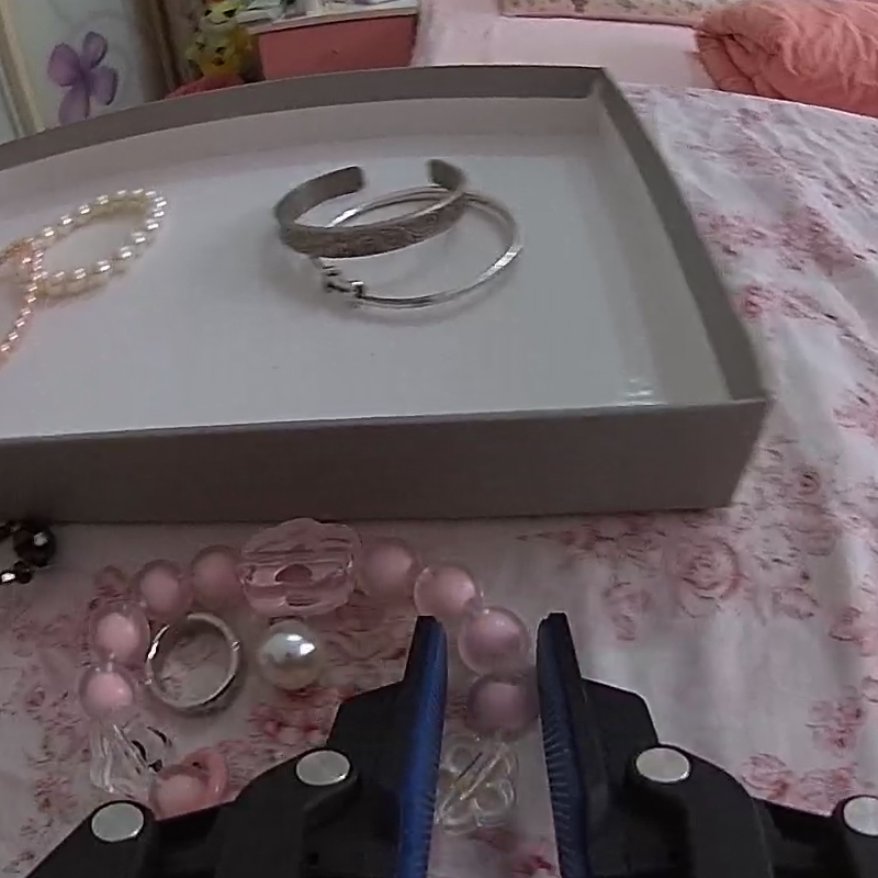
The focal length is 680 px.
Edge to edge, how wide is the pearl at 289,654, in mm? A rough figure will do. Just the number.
13
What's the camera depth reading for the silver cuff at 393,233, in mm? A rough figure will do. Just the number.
191
